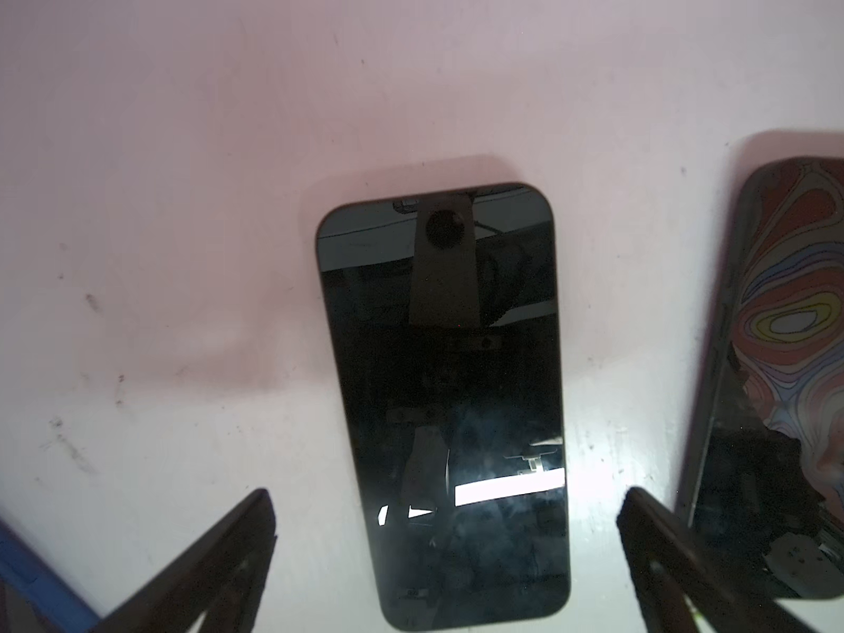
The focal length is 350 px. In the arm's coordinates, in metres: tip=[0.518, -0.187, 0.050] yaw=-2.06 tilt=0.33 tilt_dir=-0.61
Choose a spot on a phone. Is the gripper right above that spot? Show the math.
Phone: pixel (438, 267)
Where the gripper would land: (441, 456)
Offset right in the image ≈ 0.000 m
Offset up in the image ≈ 0.060 m
Image right, in the arm's axes = (cos(yaw), sin(yaw)) = (cos(-2.06), sin(-2.06)) = (-0.470, -0.883)
Image up, in the arm's axes = (-sin(yaw), cos(yaw)) = (0.883, -0.470)
Move = offset right × image right + offset up × image up = 0.000 × (-0.470, -0.883) + 0.060 × (0.883, -0.470) = (0.053, -0.028) m
Target = tip + move = (0.518, -0.187) + (0.053, -0.028) = (0.571, -0.215) m
Length of the move = √(0.053² + (-0.028)²) = 0.060 m
Lined up (within 0.02 m)? 0.060 ≥ 0.02, so no
